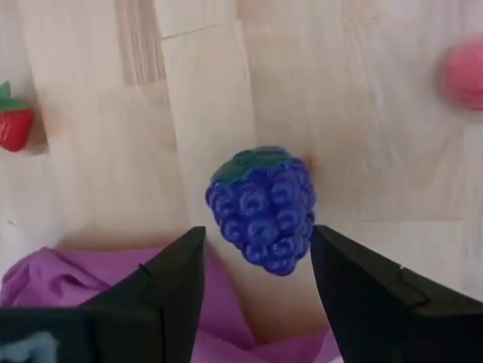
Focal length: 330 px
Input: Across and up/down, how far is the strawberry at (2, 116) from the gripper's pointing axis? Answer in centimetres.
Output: 14.5 centimetres left and 2.5 centimetres up
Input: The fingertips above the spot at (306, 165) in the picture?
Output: no
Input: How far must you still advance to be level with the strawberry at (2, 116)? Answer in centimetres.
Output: 10.0 centimetres
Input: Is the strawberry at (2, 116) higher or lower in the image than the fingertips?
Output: higher
